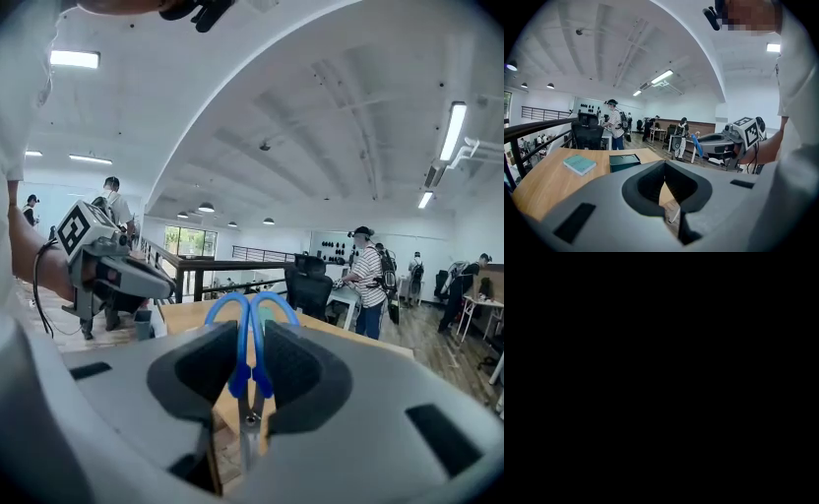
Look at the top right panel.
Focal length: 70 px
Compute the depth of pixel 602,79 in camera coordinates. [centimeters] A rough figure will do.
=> 375 cm
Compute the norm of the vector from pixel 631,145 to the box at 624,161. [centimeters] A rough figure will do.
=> 276 cm
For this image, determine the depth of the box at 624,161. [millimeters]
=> 530 mm
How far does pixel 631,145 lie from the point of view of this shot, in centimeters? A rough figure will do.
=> 301 cm
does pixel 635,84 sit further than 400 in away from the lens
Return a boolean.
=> False
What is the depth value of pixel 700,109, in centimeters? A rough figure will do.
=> 294 cm
